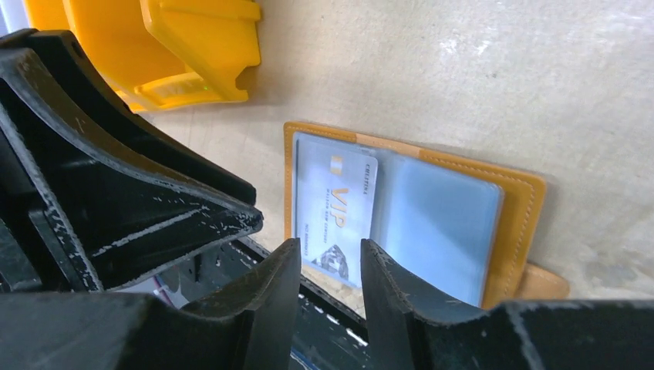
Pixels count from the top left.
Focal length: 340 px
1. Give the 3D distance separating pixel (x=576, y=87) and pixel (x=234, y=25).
around 19.0 centimetres
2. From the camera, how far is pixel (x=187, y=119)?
around 32.4 centimetres
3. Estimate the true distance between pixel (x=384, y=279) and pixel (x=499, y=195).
around 7.9 centimetres
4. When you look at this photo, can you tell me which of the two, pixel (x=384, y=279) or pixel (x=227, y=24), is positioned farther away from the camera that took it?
pixel (x=227, y=24)
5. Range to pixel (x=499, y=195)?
around 14.3 centimetres
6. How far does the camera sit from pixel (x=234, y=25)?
around 21.2 centimetres
